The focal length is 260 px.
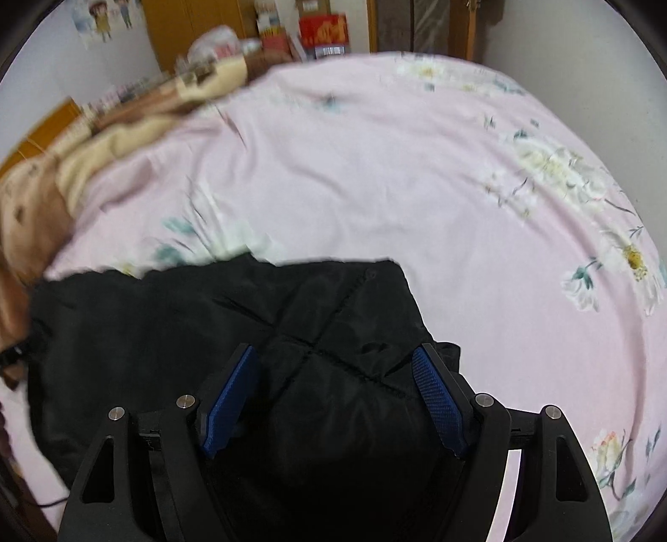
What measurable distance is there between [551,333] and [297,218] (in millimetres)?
313

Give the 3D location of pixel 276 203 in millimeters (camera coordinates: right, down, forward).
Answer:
(-73, -87, 324)

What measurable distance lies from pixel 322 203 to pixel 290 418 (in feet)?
0.85

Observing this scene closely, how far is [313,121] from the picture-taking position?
41.9 centimetres

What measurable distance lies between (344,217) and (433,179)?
0.431 feet

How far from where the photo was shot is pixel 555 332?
0.19m

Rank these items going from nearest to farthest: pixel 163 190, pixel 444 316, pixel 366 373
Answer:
pixel 366 373 < pixel 444 316 < pixel 163 190

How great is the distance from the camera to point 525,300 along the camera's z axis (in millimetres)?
212

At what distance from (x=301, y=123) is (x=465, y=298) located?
393 millimetres

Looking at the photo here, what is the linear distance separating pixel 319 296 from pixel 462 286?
16.6 centimetres

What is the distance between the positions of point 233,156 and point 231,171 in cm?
4.6

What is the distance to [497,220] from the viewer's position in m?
0.26

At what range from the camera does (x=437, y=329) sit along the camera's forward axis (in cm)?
21.5

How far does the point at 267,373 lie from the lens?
11.0 cm

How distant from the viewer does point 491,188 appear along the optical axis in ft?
0.95

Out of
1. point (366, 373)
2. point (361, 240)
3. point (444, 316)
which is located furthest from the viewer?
point (361, 240)

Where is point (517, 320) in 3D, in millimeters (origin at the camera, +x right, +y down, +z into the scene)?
(178, 46, 204)

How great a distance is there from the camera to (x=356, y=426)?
0.09 metres

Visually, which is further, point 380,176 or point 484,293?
point 380,176

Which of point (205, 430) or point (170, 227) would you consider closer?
point (205, 430)

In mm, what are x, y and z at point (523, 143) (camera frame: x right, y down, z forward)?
(328, -226, 324)

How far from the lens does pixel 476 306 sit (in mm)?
219

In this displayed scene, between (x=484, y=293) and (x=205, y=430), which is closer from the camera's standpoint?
(x=205, y=430)
